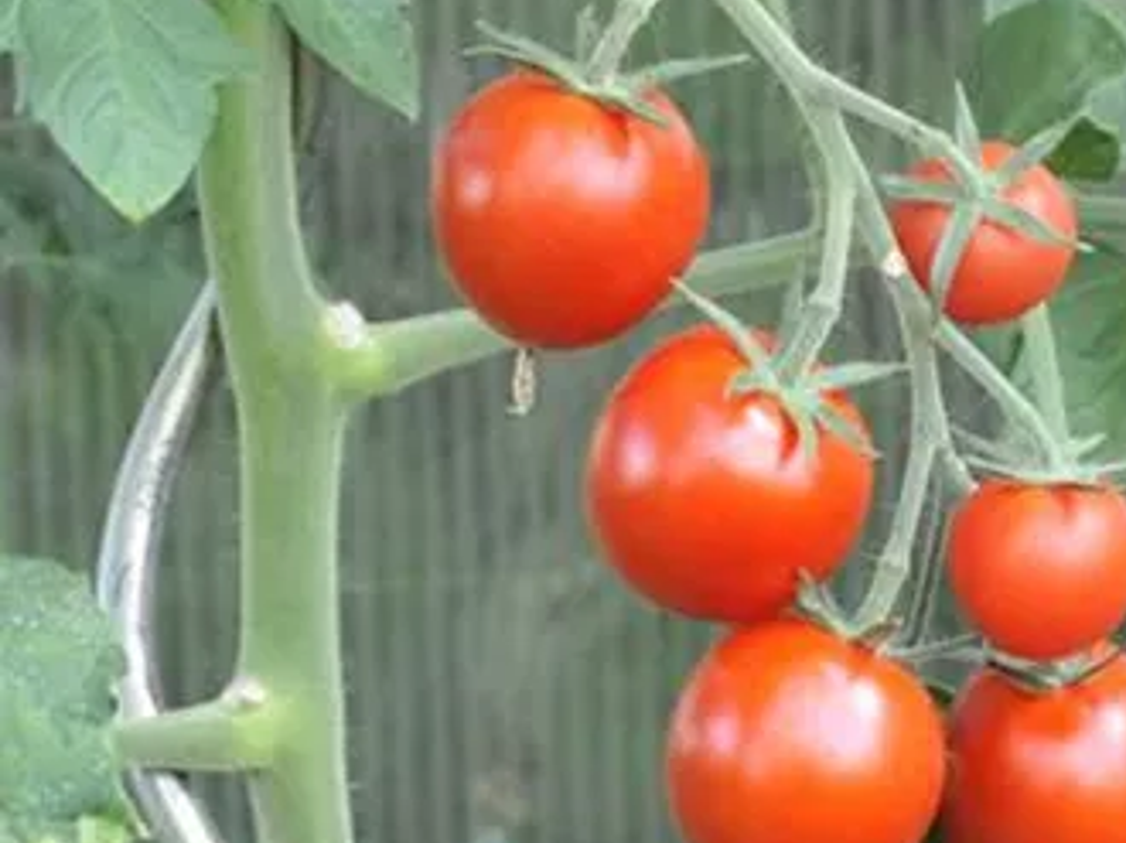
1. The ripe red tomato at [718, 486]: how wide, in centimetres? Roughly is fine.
about 5 centimetres
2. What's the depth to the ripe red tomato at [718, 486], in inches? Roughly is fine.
about 36 inches
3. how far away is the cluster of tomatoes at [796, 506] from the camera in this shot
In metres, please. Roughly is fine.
about 0.93 metres
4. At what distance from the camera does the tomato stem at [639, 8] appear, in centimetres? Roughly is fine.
about 92 centimetres
